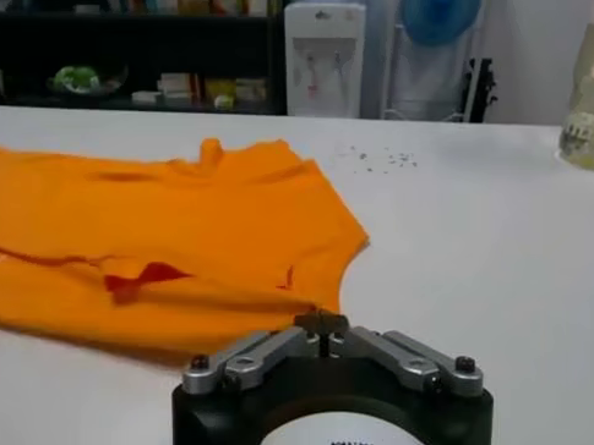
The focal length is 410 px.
shallower of the spot at pixel 91,358 and the spot at pixel 145,179:
the spot at pixel 91,358
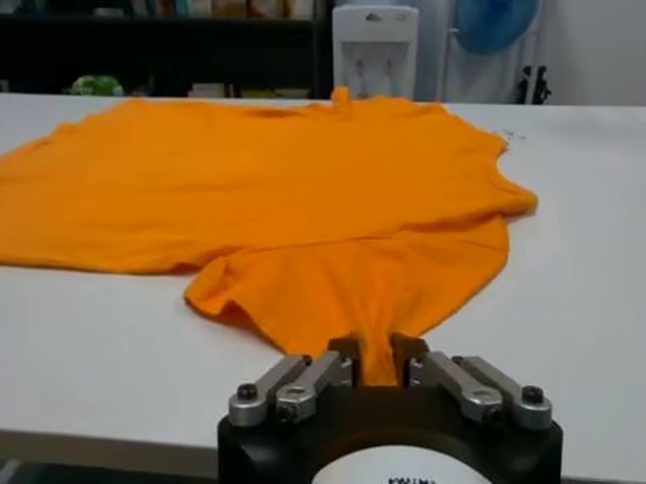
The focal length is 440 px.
shallower of the spot at pixel 332,232 and the spot at pixel 133,197:
the spot at pixel 332,232
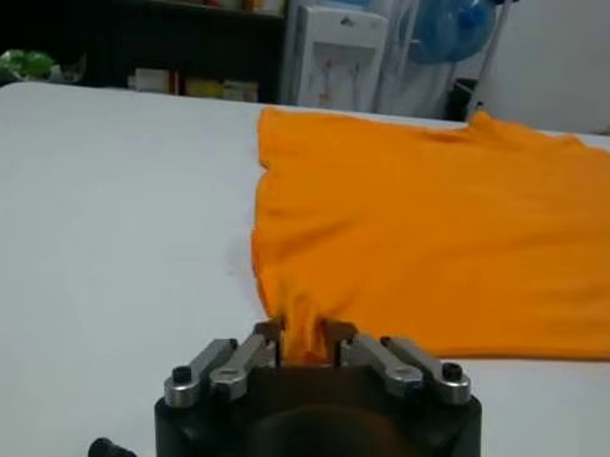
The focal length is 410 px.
shallower of the spot at pixel 564,301 and the spot at pixel 461,116:
the spot at pixel 564,301
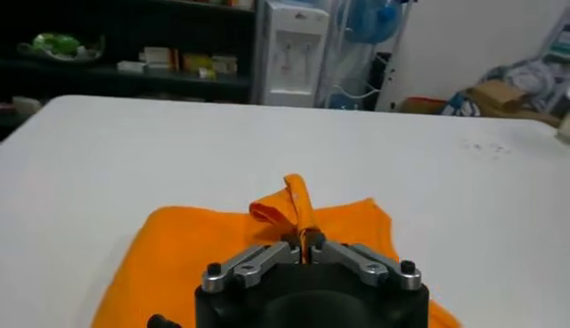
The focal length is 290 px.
shallower of the spot at pixel 457,85 and the spot at pixel 215,120:
the spot at pixel 215,120
